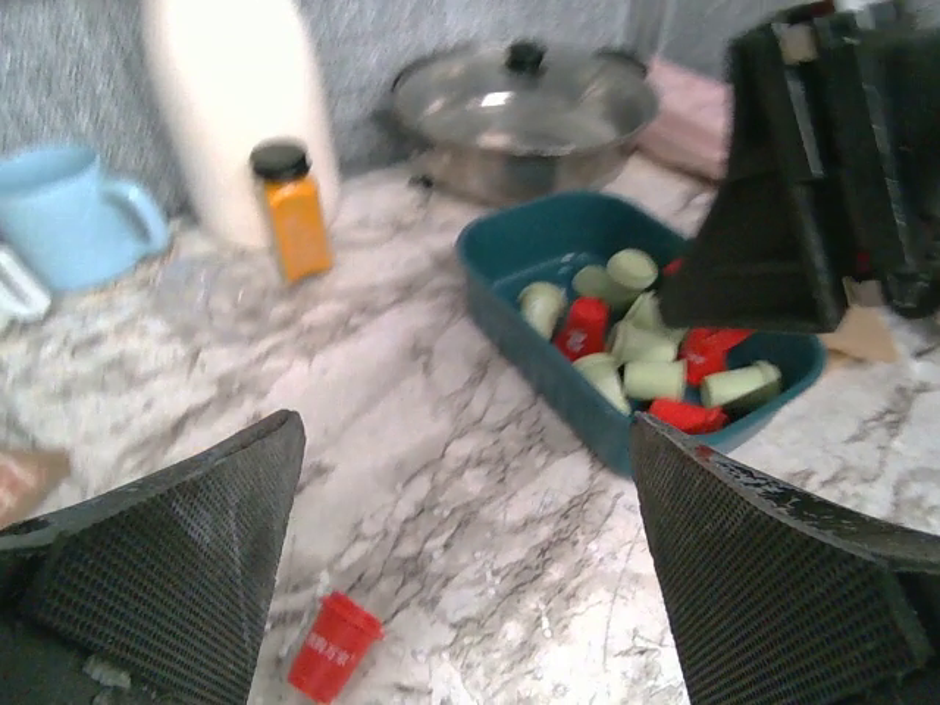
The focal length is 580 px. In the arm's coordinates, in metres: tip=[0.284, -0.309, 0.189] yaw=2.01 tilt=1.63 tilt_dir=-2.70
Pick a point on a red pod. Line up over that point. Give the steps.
Red pod: pixel (579, 338)
Going straight down, the gripper lands at: (444, 647)
Gap right in the picture ≈ 0.090 m
Gap up in the picture ≈ 0.195 m
Picture right, in the arm's axes = (cos(yaw), sin(yaw)) = (cos(2.01), sin(2.01)) = (-0.425, 0.905)
Picture up, in the arm's axes = (-sin(yaw), cos(yaw)) = (-0.905, -0.425)
Move = gap right × picture right + gap up × picture up = 0.090 × (-0.425, 0.905) + 0.195 × (-0.905, -0.425) = (-0.215, -0.001) m
Target = tip + move = (0.284, -0.309) + (-0.215, -0.001) = (0.069, -0.310) m
Distance to move = √((-0.215)² + (-0.001)²) = 0.215 m
Lined up before moving (within 0.02 m)? 0.215 ≥ 0.02, so no
